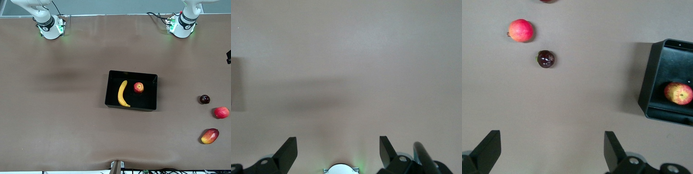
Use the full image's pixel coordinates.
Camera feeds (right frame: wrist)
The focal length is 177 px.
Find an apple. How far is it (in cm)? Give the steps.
Pixel: (678, 94)
Edges: (675, 103), (682, 83)
Size in pixels = sqrt((682 - 675)^2 + (103 - 83)^2) = 21 px
Real size ≈ 6.5 cm
Depth = focal length * real size / size in pixels = 177 * 6.5 / 21 = 54.8 cm
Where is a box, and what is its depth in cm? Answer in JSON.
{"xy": [652, 76], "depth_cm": 53.5}
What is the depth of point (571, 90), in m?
0.65
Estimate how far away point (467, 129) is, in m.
0.71
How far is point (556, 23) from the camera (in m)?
0.61
